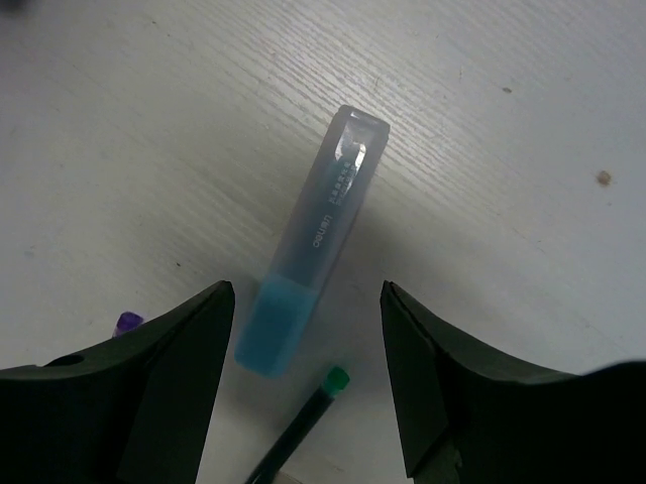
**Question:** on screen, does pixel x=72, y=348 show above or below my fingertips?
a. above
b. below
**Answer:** b

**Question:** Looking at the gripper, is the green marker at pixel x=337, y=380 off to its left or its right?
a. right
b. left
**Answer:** a

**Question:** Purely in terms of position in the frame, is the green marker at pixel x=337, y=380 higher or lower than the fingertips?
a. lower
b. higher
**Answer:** a

